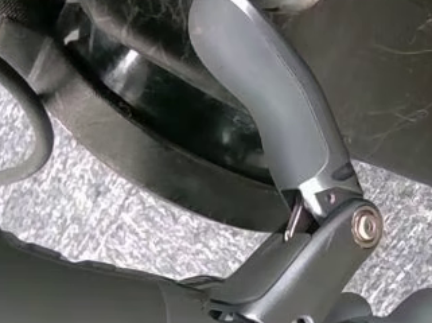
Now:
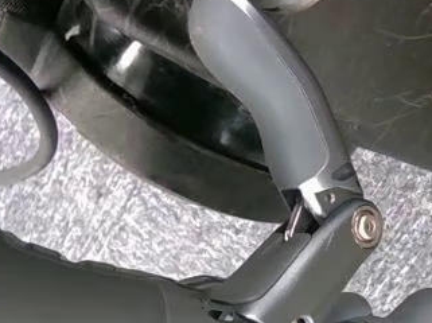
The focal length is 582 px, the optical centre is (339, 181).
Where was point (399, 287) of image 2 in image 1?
[394, 293]
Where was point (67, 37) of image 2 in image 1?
[66, 42]
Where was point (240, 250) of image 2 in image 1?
[236, 253]
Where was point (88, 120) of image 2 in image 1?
[83, 126]
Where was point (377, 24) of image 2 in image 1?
[373, 39]
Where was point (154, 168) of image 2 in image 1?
[148, 176]
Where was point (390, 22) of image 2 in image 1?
[386, 37]
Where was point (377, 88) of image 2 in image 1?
[372, 101]
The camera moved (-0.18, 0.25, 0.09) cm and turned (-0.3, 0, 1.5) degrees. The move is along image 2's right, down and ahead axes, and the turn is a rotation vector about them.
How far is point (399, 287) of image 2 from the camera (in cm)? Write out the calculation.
Same point in image 1: (394, 293)
Lens distortion: small
Corrected for the turn = (394, 293) rotated by (0.3, 0, -1.5) degrees = (397, 288)
Parallax in x = 397 − 399 = -2 px, too small to triangulate
Depth ≈ 72.3 cm
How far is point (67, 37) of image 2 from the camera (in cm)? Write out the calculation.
Same point in image 1: (66, 42)
Lens distortion: small
Corrected for the turn = (66, 42) rotated by (0.3, 0, -1.5) degrees = (62, 46)
Parallax in y = 46 − 37 = 9 px, too small to triangulate
Depth ≈ 16.0 cm
